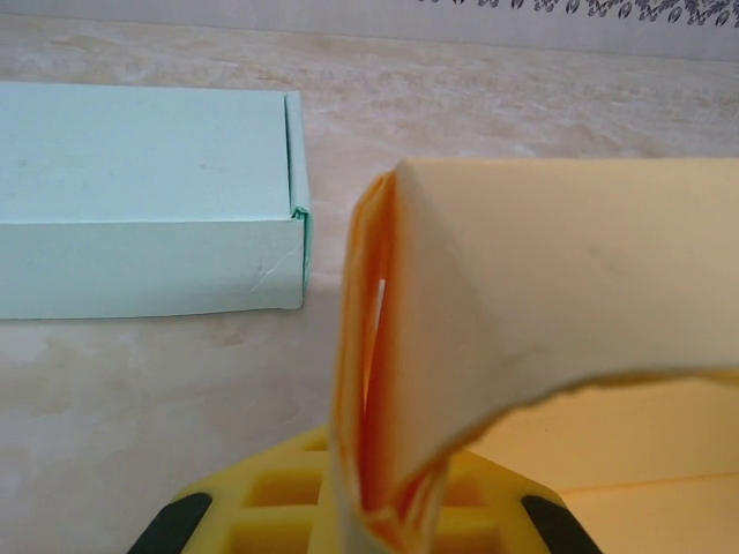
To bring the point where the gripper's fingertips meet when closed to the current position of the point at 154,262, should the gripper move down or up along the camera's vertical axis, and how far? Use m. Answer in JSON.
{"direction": "up", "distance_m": 0.040}

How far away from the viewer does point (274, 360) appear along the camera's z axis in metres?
0.157

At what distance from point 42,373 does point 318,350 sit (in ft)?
0.292

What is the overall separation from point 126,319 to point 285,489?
0.388 feet

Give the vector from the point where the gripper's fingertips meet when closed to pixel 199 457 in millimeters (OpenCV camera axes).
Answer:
(-48, 17, 37)

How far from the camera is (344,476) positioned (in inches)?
2.68

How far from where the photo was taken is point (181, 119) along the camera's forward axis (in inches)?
7.32

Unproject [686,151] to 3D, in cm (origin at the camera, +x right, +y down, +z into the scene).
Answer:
(23.3, -9.3, 32.3)

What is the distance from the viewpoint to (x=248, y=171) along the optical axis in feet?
0.537

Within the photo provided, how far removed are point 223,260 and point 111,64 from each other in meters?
0.261

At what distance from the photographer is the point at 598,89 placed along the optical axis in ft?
1.299

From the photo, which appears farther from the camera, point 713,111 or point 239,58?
point 713,111

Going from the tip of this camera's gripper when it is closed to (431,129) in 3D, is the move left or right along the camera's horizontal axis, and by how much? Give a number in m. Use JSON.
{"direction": "right", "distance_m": 0.045}

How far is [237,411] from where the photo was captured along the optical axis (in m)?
0.142

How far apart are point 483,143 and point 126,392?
250 mm

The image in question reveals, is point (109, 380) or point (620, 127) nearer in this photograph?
point (109, 380)

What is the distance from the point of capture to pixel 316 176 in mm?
244

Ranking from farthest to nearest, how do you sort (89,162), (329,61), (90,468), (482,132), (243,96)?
(329,61), (482,132), (243,96), (89,162), (90,468)

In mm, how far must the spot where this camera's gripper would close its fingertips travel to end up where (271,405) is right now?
60

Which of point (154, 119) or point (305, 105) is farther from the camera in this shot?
point (305, 105)

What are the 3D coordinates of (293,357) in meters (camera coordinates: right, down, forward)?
(-0.024, 0.027, 0.159)

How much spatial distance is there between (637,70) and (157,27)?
17.90 inches

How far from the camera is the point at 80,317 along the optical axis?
0.159 metres

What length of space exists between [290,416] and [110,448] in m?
0.052

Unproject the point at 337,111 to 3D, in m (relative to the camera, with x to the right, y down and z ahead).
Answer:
(-0.016, -0.114, 0.304)

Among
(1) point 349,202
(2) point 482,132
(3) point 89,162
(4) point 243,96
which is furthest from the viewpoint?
(2) point 482,132

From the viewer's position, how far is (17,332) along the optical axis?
0.154m
